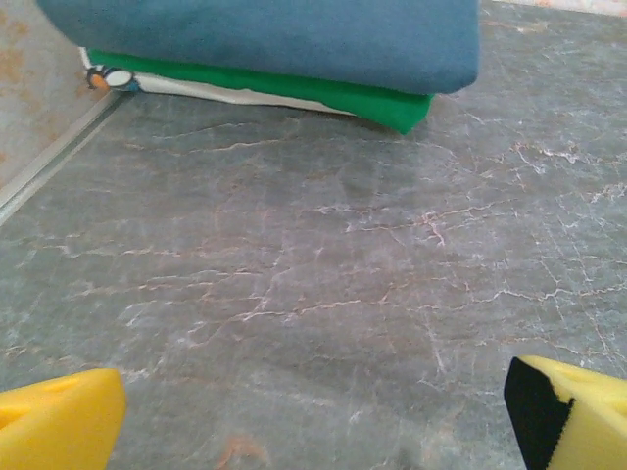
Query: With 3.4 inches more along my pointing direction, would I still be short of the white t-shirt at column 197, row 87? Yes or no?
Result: Yes.
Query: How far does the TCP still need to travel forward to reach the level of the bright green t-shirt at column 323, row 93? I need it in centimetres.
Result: It's 17 centimetres.
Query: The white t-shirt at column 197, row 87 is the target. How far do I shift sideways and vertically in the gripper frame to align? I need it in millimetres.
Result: Shift 81 millimetres left and 49 millimetres up.
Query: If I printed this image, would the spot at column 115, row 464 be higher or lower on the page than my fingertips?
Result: The spot at column 115, row 464 is lower in the image.
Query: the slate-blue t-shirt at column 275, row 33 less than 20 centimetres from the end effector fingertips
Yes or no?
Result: Yes.
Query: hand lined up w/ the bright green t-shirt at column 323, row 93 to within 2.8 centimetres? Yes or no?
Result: No.
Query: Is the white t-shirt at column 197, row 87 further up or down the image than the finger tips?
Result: The white t-shirt at column 197, row 87 is further up in the image.
